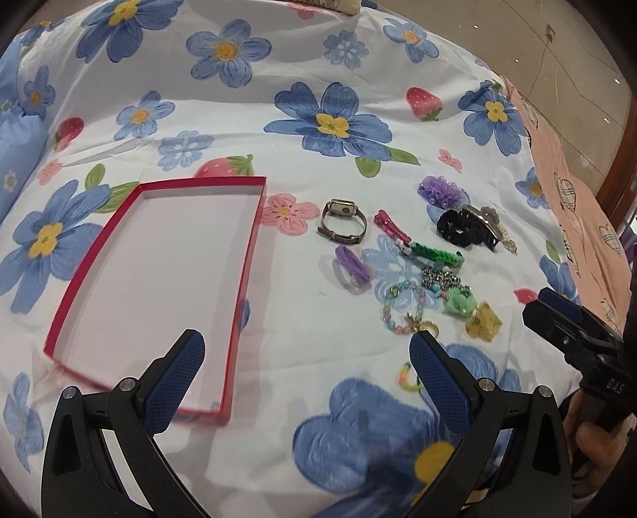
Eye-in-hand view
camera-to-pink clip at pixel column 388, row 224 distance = 12 inches
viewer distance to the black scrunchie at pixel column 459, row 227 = 13 inches
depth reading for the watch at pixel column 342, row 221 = 12 inches
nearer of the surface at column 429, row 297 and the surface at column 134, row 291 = The surface at column 134, row 291
